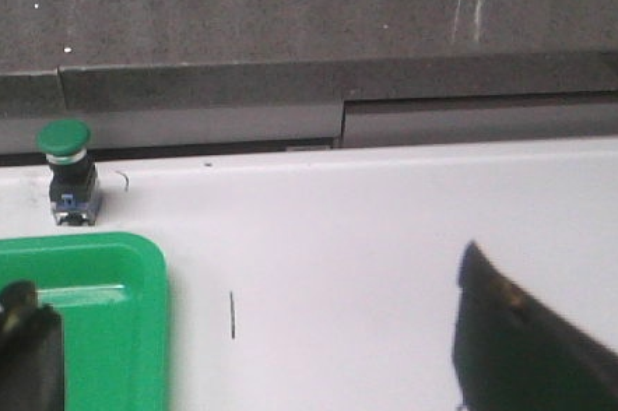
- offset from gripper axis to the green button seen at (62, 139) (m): left 0.133 / down 0.104
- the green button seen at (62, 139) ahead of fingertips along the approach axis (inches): 14.3
